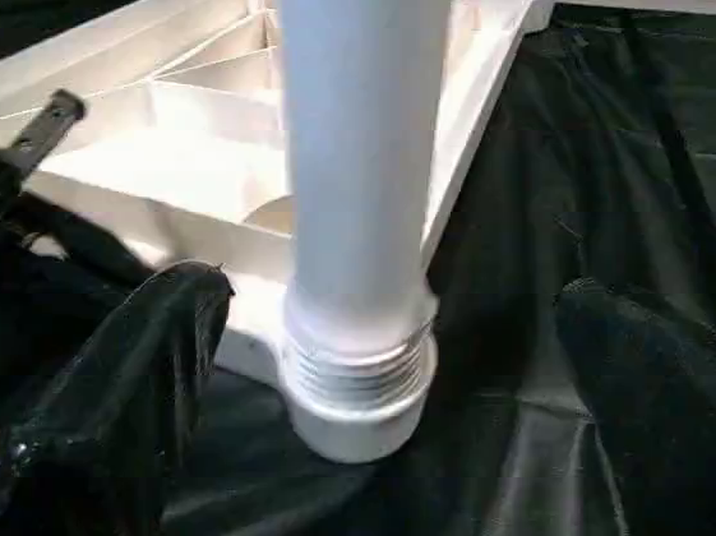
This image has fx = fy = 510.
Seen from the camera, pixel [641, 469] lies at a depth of 7.8 cm.
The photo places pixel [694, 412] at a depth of 6.8 cm.
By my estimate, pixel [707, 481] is 6.6 cm from the camera.
